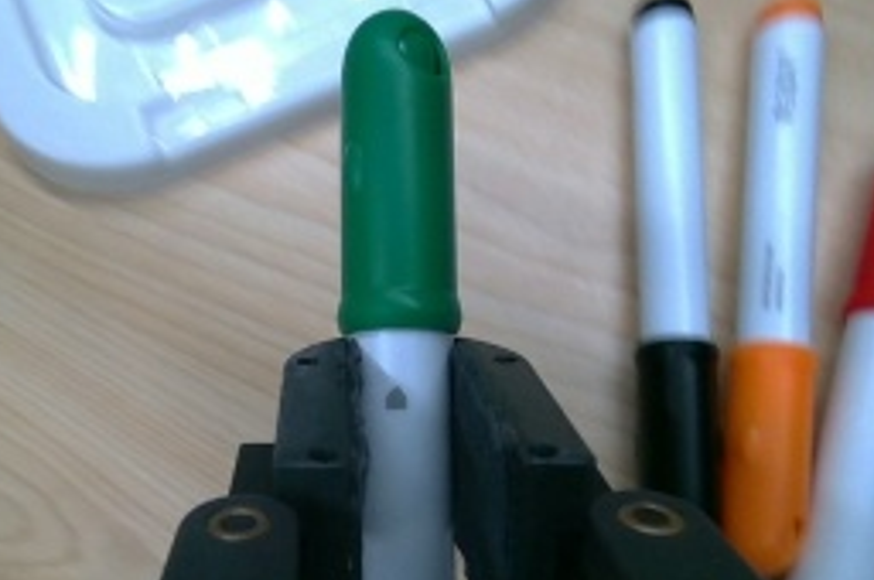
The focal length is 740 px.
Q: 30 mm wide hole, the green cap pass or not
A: yes
